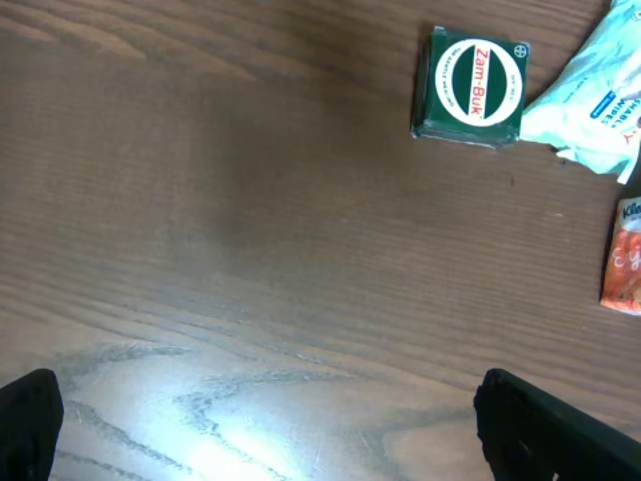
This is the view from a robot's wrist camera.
<question>How much reach is still needed along the approach axis to get level with the teal packet located at column 628, row 67?</question>
<answer>Along where the gripper points, the separation between its tips and the teal packet located at column 628, row 67 is 214 mm.</answer>
<question>Looking at the gripper, is the green tin located at column 470, row 84 off to its left or its right?</question>
<answer>Relative to the gripper, the green tin located at column 470, row 84 is on the right.</answer>
<question>remaining end effector advance to the green tin located at column 470, row 84?</question>
<answer>Looking down the gripper's axis, the fingertips are behind the green tin located at column 470, row 84 by 210 mm.</answer>
<question>need the TCP aimed at the green tin located at column 470, row 84, camera frame up or down?</question>
<answer>In the camera picture, the jaws need to travel toward the green tin located at column 470, row 84 by going up.</answer>
<question>For the next grasp on the teal packet located at column 628, row 67, shift left or shift right?</question>
<answer>The side of the gripper that the teal packet located at column 628, row 67 is on is the right.</answer>
